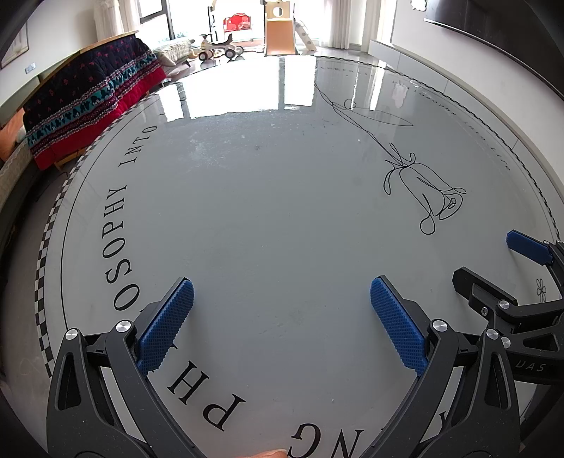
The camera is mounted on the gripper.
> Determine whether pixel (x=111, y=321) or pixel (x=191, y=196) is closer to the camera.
pixel (x=111, y=321)
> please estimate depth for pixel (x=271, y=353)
~9.2 cm
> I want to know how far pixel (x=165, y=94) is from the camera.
~28.4 cm
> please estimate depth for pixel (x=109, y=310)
~9.6 cm
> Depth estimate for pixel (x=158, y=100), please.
~26.9 cm
